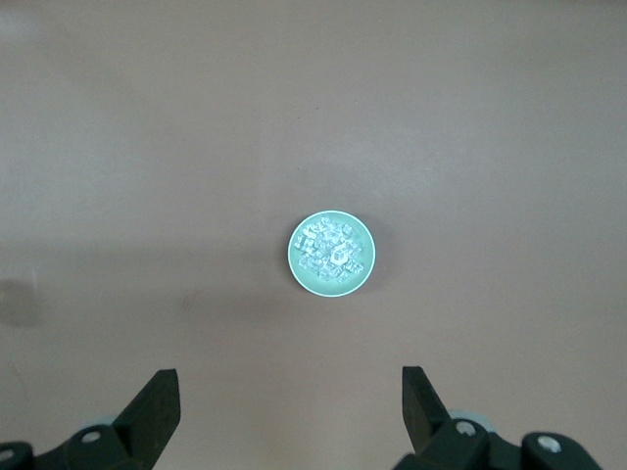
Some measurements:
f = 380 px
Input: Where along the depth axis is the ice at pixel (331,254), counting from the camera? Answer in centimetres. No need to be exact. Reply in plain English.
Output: Relative to the camera, the ice at pixel (331,254) sits at a depth of 62 cm.
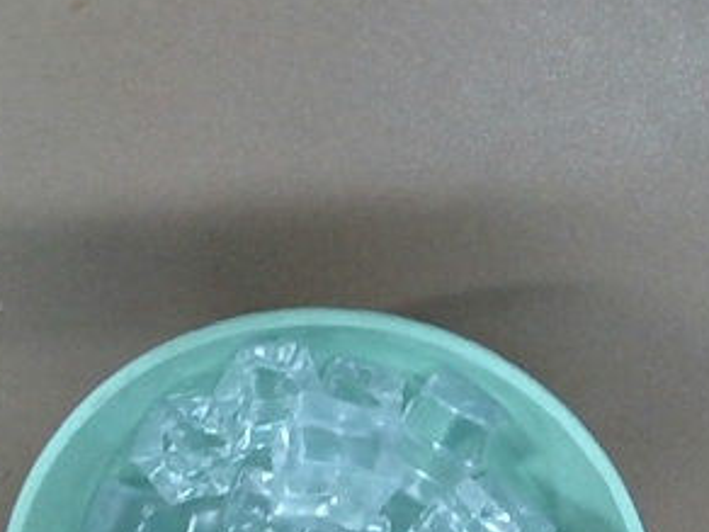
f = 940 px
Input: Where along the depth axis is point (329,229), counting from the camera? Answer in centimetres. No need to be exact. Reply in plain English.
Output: Relative to the camera, point (329,229) sits at a depth of 23 cm.
